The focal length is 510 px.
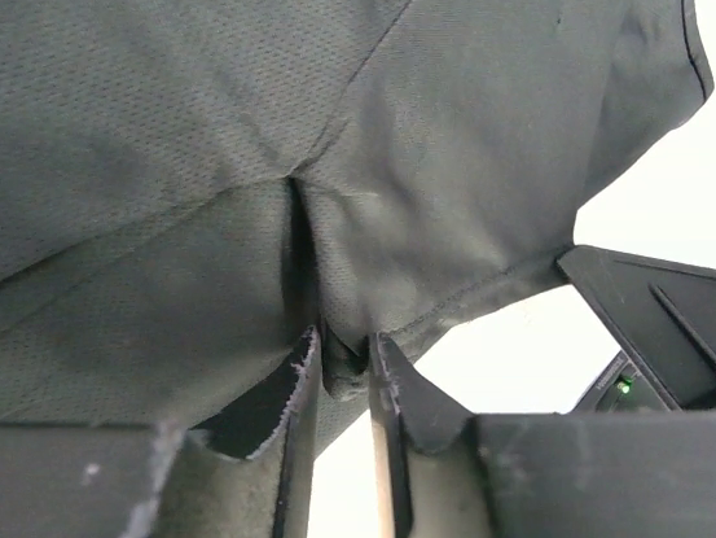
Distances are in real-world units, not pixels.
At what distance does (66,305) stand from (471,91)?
12.0 cm

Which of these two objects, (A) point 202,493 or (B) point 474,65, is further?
(B) point 474,65

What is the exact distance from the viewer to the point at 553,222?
0.678 ft

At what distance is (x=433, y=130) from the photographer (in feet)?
0.47

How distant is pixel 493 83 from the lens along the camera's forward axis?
0.15m

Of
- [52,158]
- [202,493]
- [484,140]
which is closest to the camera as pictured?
[202,493]

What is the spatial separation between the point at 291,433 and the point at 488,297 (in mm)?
132

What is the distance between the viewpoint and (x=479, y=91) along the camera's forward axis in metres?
0.15

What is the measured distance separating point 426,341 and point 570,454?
5.97 inches

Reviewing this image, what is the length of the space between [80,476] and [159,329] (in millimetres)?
91

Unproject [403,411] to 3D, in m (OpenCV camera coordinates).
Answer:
(0.008, 0.024, 0.085)

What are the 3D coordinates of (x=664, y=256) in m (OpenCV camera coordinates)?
(0.231, -0.010, 0.379)

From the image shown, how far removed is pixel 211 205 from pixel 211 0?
0.04m

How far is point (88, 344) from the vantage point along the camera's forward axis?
0.11 m

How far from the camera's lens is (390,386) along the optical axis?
0.320 feet

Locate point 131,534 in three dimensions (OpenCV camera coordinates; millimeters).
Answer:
(-13, 16, 29)

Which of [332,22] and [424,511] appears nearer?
[424,511]

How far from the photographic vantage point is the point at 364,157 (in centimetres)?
12.8

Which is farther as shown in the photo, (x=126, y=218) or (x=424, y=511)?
(x=126, y=218)

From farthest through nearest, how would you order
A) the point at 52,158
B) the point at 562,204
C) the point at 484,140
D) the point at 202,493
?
the point at 562,204, the point at 484,140, the point at 52,158, the point at 202,493

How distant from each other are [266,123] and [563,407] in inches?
13.13

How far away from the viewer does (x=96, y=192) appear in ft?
0.30

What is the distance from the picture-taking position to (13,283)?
0.300 ft
